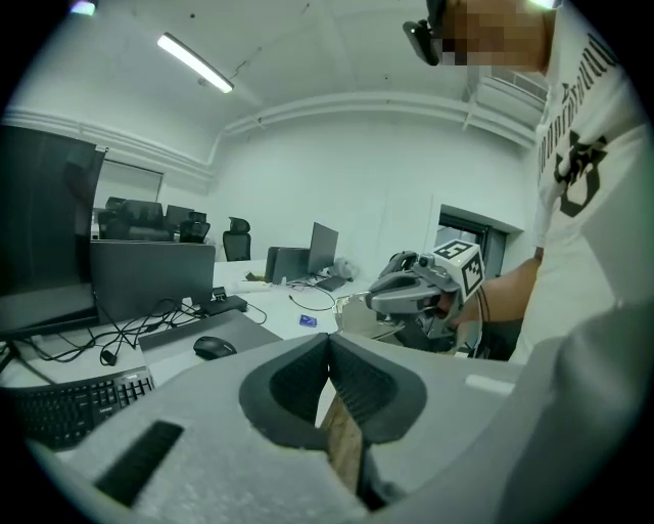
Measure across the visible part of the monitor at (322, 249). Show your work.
Physical span ≈ 35.8 cm
Opposite edges: (319, 270), (326, 227)
Apparent span = √((326 - 319)² + (270 - 227)²) = 44 px
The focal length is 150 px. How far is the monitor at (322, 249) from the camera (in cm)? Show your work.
Distance = focal length · physical span / apparent span = 150 · 35.8 / 44 = 122.0 cm
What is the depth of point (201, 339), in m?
0.31
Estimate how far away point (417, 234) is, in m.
1.56
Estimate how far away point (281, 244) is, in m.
2.17
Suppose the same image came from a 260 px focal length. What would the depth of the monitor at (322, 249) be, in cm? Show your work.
Distance = focal length · physical span / apparent span = 260 · 35.8 / 44 = 211.5 cm
